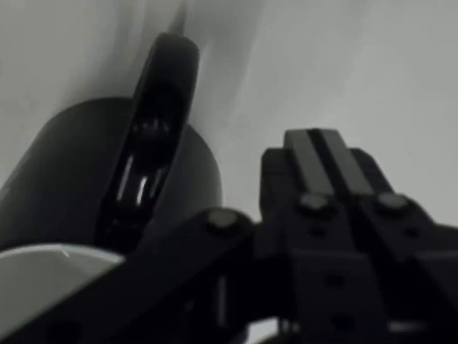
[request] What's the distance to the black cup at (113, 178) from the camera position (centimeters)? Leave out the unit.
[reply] 17.3
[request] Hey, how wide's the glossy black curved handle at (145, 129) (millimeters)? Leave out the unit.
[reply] 15
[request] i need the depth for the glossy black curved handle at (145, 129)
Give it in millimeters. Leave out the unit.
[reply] 174
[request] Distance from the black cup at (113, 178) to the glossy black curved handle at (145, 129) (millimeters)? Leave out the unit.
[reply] 15
